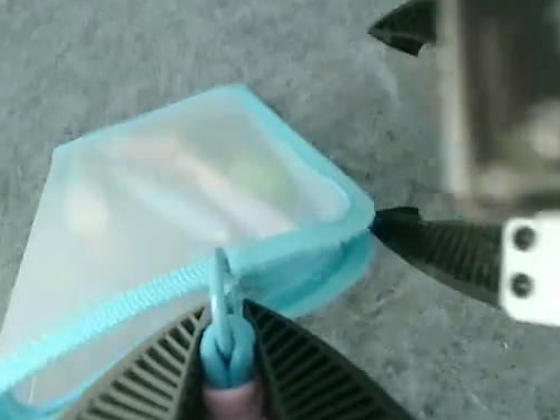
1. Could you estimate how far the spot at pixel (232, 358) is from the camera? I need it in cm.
Close to 10.5cm.
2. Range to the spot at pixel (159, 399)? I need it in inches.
That's 3.5in.
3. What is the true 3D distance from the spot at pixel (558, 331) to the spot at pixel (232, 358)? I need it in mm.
178mm or so.
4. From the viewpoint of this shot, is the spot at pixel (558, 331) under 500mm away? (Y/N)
Y
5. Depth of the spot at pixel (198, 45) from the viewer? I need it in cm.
Close to 32.6cm.
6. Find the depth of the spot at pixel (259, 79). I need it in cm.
30.2cm or so.
